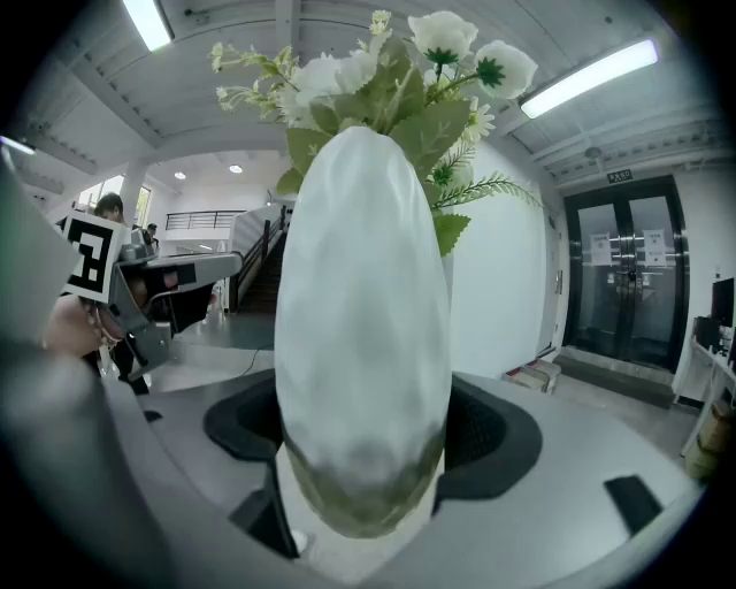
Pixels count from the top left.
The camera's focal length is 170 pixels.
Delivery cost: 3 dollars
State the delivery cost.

3 dollars

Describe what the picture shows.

A fisheye view shows a tall white vase of pale flowers and green leaves up close, with a device bearing a black-and-white square marker on the left, and stairs and dark double doors in the background.

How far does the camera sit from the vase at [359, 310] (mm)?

54 millimeters.

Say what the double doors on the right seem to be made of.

They seem to be made of glass panels set in dark metal frames.

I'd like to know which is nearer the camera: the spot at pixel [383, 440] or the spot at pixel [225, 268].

The spot at pixel [383, 440].

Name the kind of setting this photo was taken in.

A large indoor room, like a workshop or lab

